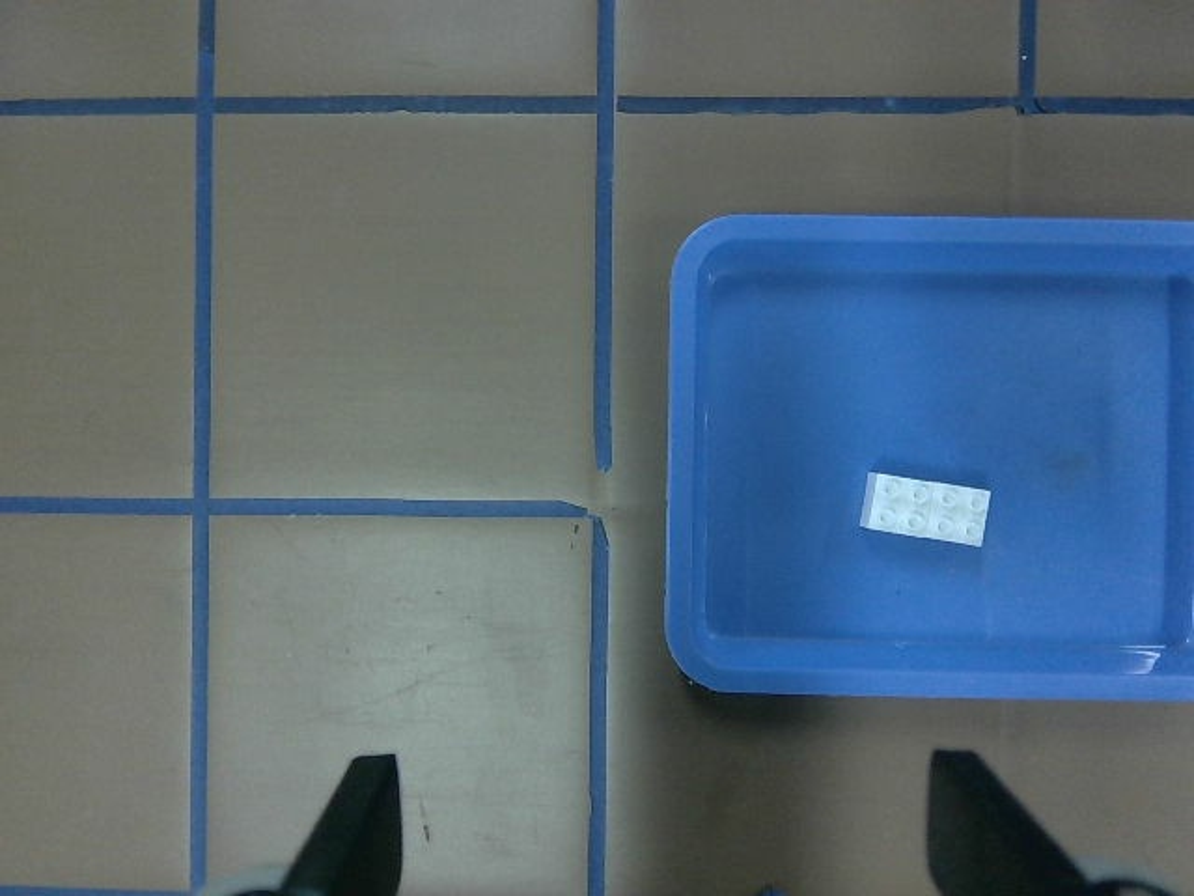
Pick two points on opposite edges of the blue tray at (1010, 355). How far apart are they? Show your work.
Actual size ≈ 26.2 cm
Edge pixels: (929, 695), (934, 219)
Size in pixels = √((934 - 929)² + (695 - 219)²) = 476 px
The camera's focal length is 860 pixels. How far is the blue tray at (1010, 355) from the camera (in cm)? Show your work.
Depth = focal length · actual size / size in pixels = 860 · 26.2 / 476 = 47.3 cm
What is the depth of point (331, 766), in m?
0.518
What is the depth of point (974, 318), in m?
0.505
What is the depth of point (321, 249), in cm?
51.7
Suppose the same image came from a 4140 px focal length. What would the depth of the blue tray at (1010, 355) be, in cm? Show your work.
Depth = focal length · actual size / size in pixels = 4140 · 26.2 / 476 = 227.9 cm
